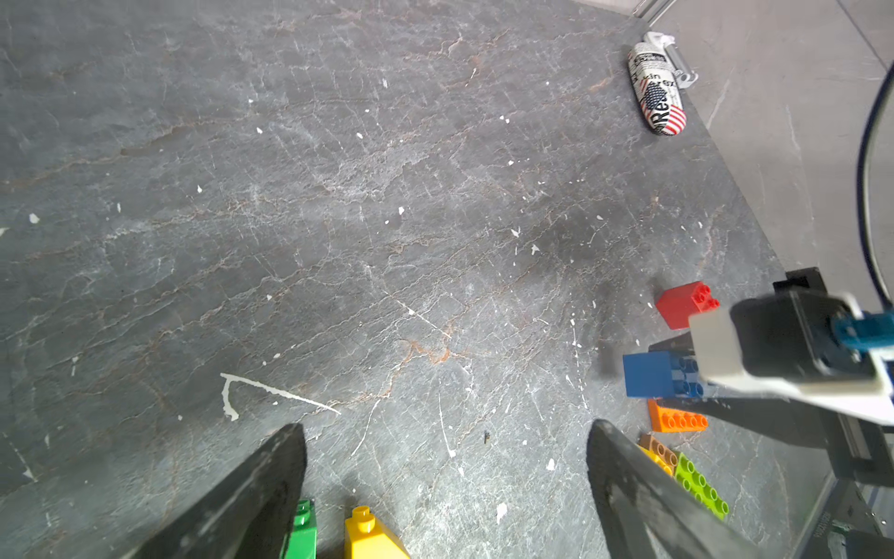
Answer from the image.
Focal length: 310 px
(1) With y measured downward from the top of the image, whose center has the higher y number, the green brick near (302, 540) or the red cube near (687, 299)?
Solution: the green brick
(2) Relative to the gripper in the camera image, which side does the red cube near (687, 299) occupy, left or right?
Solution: right
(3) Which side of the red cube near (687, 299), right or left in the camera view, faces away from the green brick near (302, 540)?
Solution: right
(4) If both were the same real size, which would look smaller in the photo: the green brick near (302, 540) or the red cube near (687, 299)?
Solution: the red cube
